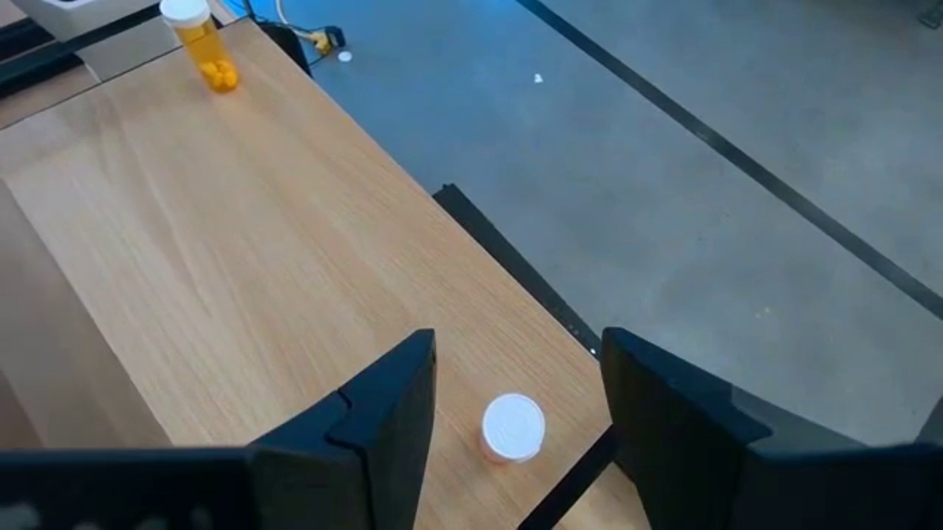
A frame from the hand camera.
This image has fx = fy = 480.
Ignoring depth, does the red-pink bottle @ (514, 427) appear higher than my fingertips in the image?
no
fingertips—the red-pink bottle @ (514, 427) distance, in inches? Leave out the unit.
3.9
